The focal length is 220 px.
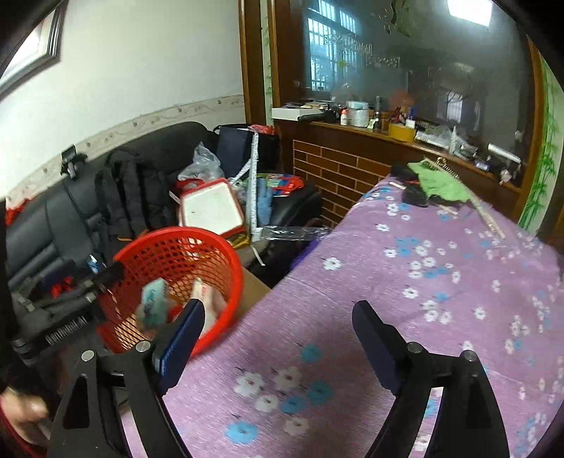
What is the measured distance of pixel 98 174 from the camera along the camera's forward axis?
570mm

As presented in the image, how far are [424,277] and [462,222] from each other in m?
0.253

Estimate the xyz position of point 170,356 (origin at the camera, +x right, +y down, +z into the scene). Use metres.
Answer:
(-0.041, 0.043, 0.066)

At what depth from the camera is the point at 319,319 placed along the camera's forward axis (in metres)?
0.223

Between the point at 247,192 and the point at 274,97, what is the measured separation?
1.951 ft

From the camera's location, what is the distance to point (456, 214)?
0.386 meters

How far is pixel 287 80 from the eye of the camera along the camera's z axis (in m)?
0.923

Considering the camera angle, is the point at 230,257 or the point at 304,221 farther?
the point at 304,221

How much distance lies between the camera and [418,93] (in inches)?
23.09

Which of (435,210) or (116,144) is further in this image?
(116,144)

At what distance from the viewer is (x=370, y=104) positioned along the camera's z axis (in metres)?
0.772

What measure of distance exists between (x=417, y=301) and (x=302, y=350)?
0.161 metres

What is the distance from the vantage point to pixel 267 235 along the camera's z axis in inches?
31.25

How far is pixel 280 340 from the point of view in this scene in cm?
20.5

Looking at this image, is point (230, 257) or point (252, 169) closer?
point (230, 257)

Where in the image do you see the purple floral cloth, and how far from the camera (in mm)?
(423,267), 274 mm

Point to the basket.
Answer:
[225,261]

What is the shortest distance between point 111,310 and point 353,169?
0.921 m

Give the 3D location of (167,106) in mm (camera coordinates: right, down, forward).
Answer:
(-663, -820, 977)
